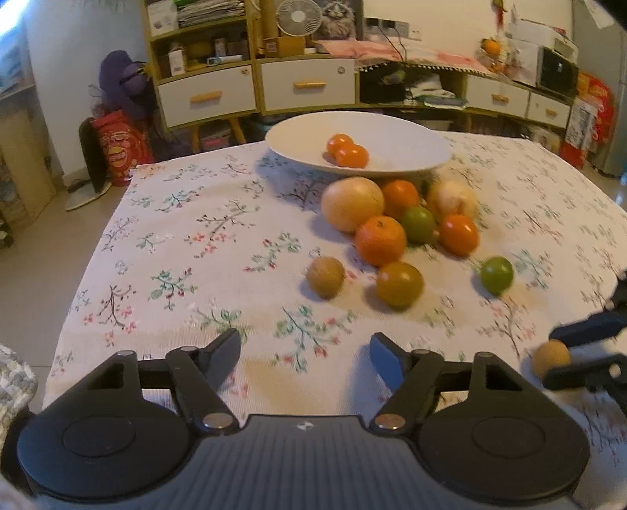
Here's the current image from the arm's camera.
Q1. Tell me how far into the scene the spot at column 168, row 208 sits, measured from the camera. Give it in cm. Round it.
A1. 28

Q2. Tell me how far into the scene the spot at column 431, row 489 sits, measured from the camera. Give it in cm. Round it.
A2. 4

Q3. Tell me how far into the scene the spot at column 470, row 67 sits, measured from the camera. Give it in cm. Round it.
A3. 92

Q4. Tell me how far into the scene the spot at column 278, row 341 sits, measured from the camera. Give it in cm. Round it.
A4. 17

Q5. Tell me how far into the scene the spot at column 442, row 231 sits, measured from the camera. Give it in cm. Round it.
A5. 21

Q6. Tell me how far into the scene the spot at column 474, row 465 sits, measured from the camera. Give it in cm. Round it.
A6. 4

